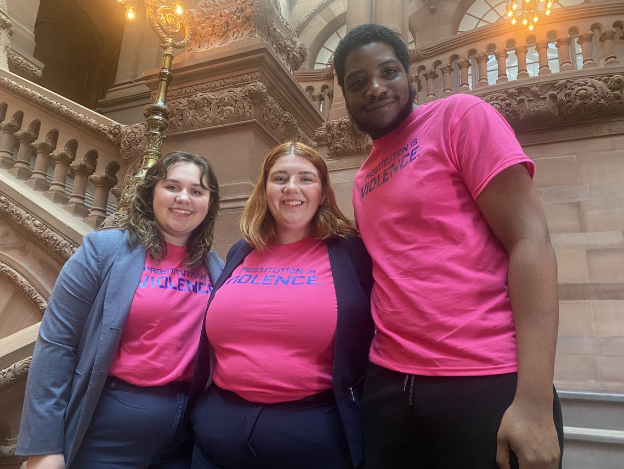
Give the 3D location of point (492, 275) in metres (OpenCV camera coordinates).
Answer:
(0.48, 0.11, 1.13)

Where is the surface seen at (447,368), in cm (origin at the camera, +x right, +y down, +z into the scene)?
(34, 33, 107)

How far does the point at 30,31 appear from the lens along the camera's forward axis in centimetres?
950

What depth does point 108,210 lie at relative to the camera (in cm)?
500

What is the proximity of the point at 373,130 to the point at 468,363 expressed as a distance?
2.76ft

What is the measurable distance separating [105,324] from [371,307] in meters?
1.01

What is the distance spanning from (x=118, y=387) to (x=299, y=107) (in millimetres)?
3143

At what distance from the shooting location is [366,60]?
57.7 inches

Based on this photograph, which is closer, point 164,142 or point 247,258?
point 247,258

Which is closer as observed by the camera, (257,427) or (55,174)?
(257,427)

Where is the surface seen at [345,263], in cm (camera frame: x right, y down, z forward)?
(13, 11, 159)

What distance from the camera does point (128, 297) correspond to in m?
1.68

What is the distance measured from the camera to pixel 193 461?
4.94 feet

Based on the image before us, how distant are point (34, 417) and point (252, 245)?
0.98 meters

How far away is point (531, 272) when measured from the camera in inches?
40.7

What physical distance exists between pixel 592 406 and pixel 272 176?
2.89 m

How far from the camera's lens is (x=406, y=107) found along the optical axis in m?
1.47

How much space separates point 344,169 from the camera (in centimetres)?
612

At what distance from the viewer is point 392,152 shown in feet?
4.78

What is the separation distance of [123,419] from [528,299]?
1.41 meters

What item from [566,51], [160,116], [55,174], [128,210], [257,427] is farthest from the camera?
[566,51]

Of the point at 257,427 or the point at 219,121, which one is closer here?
the point at 257,427

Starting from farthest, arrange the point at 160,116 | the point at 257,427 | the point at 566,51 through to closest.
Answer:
the point at 566,51 > the point at 160,116 > the point at 257,427
